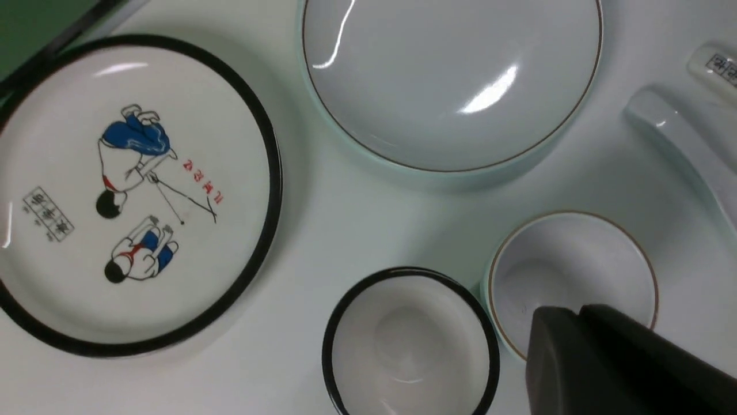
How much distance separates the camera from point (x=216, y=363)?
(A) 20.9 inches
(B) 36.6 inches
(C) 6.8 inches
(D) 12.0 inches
D
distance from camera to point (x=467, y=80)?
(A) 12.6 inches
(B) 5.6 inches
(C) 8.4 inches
A
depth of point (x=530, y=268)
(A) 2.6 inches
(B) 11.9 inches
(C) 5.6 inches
B
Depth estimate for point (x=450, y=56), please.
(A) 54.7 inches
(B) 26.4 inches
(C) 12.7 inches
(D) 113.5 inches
C
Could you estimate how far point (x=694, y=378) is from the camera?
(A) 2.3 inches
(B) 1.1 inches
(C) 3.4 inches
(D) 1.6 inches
C
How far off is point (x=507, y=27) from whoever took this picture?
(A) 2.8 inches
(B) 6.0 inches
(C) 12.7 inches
C
